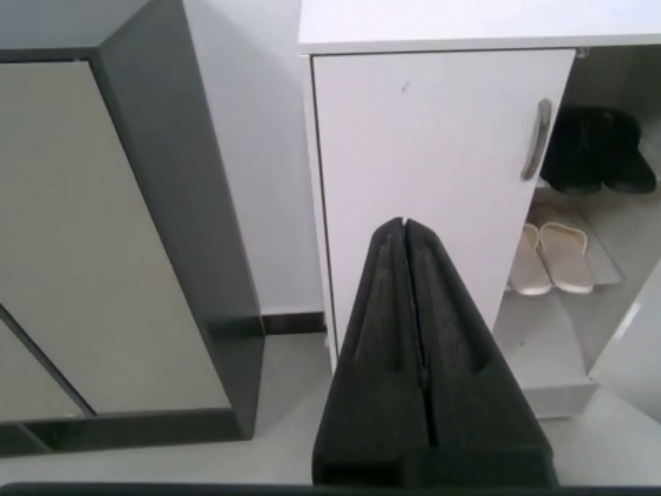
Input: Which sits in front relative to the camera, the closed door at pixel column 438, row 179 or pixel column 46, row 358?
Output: the closed door at pixel column 438, row 179
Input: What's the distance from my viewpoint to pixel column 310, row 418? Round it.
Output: 86 centimetres
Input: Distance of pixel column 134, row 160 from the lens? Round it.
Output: 45 centimetres
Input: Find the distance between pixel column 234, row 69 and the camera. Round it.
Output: 64 centimetres
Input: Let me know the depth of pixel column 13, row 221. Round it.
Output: 50 centimetres
